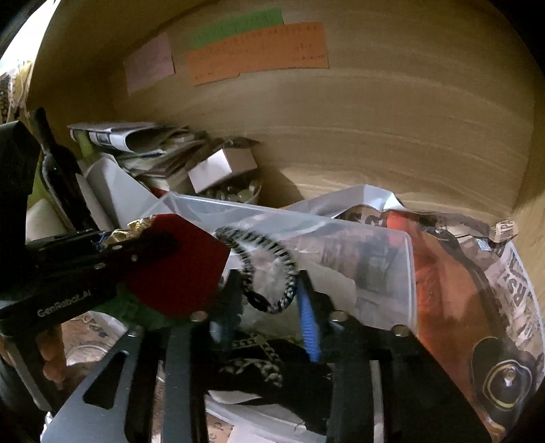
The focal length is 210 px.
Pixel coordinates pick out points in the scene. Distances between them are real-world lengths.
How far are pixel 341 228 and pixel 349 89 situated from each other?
0.550 feet

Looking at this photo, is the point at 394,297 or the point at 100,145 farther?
the point at 100,145

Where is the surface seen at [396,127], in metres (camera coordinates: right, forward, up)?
(0.157, 0.198, 0.119)

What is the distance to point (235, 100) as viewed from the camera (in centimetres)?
26.0

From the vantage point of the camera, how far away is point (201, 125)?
30.8 centimetres

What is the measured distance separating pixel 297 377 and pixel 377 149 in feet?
0.844

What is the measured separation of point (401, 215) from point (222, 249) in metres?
0.252

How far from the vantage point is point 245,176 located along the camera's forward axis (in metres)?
0.292

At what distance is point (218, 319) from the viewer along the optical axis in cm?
7.7

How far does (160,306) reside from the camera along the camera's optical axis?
0.373 ft

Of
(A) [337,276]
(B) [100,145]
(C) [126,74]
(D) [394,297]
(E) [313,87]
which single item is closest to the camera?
(A) [337,276]

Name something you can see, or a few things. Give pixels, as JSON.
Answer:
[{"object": "clear bin", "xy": [374, 252]}, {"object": "orange printed bag", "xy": [459, 272]}, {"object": "dark bottle", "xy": [61, 177]}]

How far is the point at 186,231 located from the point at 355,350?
13.8cm

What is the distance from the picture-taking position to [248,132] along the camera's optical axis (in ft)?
0.941

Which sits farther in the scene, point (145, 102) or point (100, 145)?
point (145, 102)

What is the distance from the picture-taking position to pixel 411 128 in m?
0.189

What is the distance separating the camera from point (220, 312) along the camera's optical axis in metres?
0.082

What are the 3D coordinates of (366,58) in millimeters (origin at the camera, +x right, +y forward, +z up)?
(112, 160, 189)
